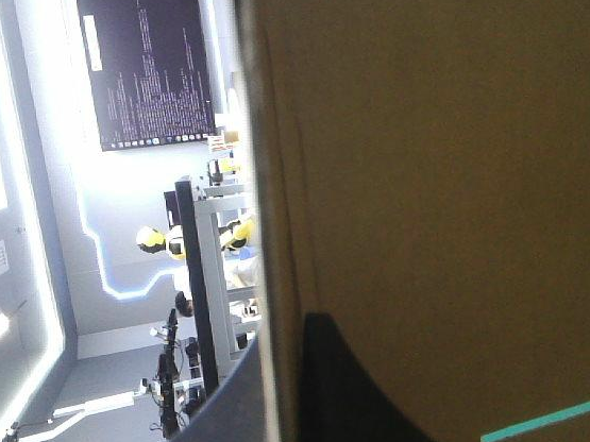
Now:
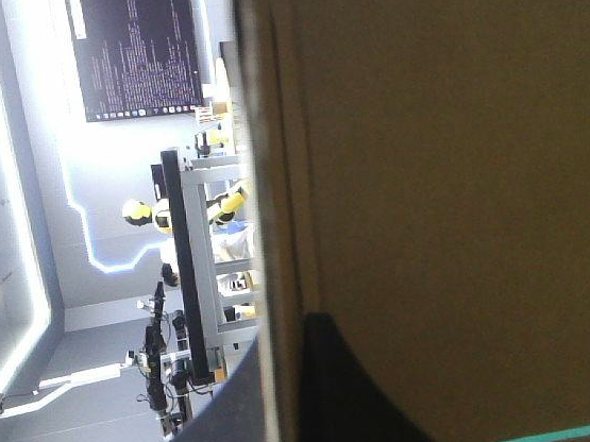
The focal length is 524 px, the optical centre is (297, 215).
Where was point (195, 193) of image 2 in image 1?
[207, 222]
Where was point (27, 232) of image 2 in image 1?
[42, 259]
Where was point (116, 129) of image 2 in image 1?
[131, 157]
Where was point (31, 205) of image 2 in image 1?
[47, 233]
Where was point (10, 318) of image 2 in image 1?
[24, 345]
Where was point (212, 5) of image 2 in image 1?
[223, 37]
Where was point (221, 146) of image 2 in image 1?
[233, 173]
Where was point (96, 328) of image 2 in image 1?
[109, 355]
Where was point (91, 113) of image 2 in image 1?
[107, 142]
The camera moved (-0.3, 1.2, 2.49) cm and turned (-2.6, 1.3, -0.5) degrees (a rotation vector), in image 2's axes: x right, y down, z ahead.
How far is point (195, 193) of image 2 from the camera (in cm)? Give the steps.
In image 1: (207, 222)
Lens distortion: small
With the camera's turn undone = (207, 222) rotated by (2.6, -1.3, 0.5) degrees = (195, 197)
Disparity in y = 197 − 193 = 4 px, too small to triangulate
Estimated depth ≈ 151.7 cm
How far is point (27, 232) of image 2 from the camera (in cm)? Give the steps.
In image 1: (42, 259)
Lens distortion: small
With the camera's turn undone = (42, 259) rotated by (2.6, -1.3, 0.5) degrees = (28, 233)
Disparity in x = 28 − 27 = 1 px, too small to triangulate
Estimated depth ≈ 423.5 cm
